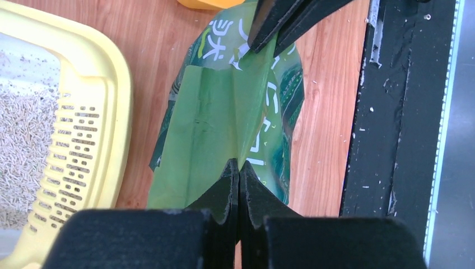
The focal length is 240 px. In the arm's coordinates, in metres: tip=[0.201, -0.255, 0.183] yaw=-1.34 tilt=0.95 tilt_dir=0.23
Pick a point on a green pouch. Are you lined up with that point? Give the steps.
Green pouch: at (236, 96)
Going straight down, the gripper lands at: (240, 157)
Error right in the picture ≈ -0.002 m
Error up in the picture ≈ 0.040 m
Picture right, in the arm's axes = (cos(yaw), sin(yaw)) = (cos(-1.34), sin(-1.34)) = (0.229, -0.973)
Picture up, in the arm's axes = (-sin(yaw), cos(yaw)) = (0.973, 0.229)
Move = error right × picture right + error up × picture up = -0.002 × (0.229, -0.973) + 0.040 × (0.973, 0.229) = (0.038, 0.011) m
Goal = tip + move = (0.201, -0.255) + (0.038, 0.011) = (0.239, -0.244) m
Distance to move = √(0.038² + 0.011²) = 0.040 m
Lined up (within 0.02 m)? 0.040 ≥ 0.02, so no
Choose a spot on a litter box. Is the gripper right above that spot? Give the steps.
Litter box: at (58, 55)
Going straight down, the gripper lands at: (240, 157)
Error right in the picture ≈ -0.171 m
Error up in the picture ≈ 0.096 m
Picture right, in the arm's axes = (cos(yaw), sin(yaw)) = (cos(-1.34), sin(-1.34)) = (0.229, -0.973)
Picture up, in the arm's axes = (-sin(yaw), cos(yaw)) = (0.973, 0.229)
Move = error right × picture right + error up × picture up = -0.171 × (0.229, -0.973) + 0.096 × (0.973, 0.229) = (0.054, 0.188) m
Goal = tip + move = (0.201, -0.255) + (0.054, 0.188) = (0.255, -0.067) m
Distance to move = √(0.054² + 0.188²) = 0.196 m
Lined up (within 0.02 m)? 0.196 ≥ 0.02, so no
